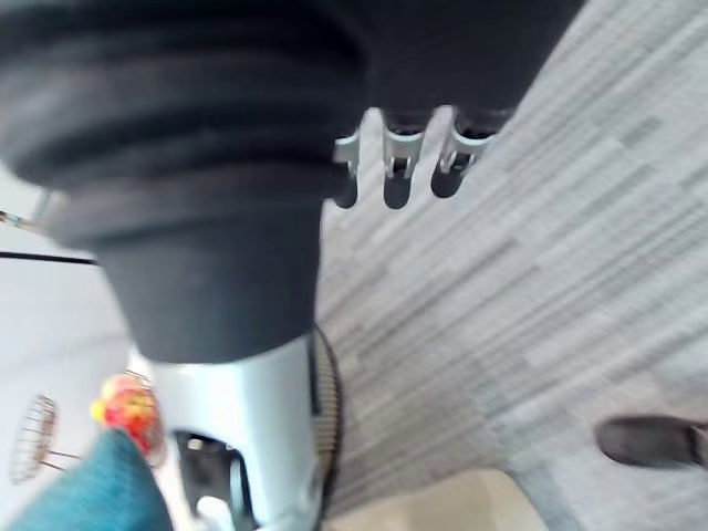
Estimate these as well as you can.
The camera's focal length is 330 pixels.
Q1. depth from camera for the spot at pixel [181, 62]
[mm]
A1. Its depth is about 37 mm.

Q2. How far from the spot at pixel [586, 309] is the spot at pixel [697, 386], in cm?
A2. About 16.1 cm.

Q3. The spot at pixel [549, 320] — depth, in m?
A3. 0.566 m, roughly.

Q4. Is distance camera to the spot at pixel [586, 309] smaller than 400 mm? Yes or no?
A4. no

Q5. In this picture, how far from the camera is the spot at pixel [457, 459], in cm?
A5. The camera is 59.8 cm from the spot at pixel [457, 459].

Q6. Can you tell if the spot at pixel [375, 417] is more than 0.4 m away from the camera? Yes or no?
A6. yes

